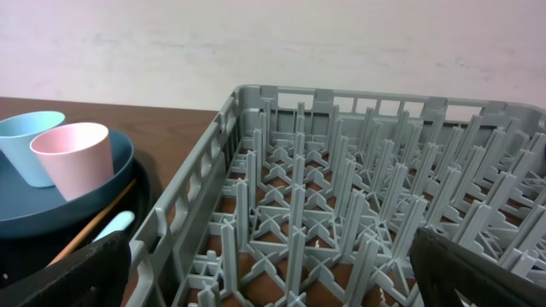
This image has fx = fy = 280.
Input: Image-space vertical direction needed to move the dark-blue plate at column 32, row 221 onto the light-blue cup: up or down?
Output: up
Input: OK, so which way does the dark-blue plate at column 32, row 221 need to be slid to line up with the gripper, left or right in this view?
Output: right
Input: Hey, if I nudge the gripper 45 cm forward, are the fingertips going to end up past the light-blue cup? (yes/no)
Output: yes
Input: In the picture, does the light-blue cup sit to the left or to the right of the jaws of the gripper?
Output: left
